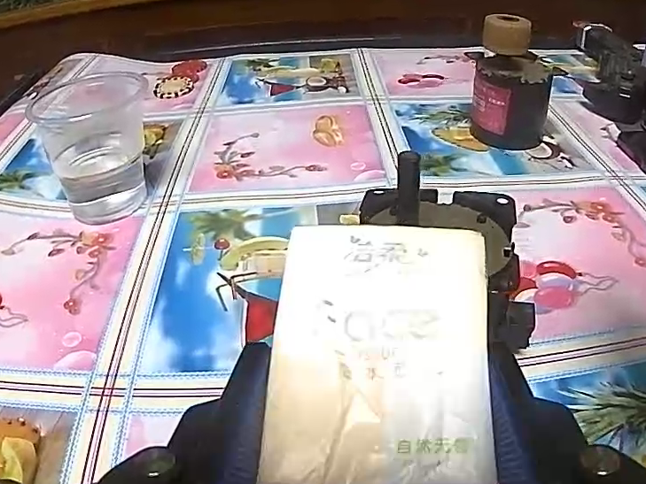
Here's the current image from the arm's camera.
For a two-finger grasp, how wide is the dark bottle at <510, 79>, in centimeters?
About 5.5 centimeters across.

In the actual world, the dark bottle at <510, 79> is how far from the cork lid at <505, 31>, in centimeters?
It comes to 3.4 centimeters.

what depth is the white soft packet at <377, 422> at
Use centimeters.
Maybe 10.3 centimeters.

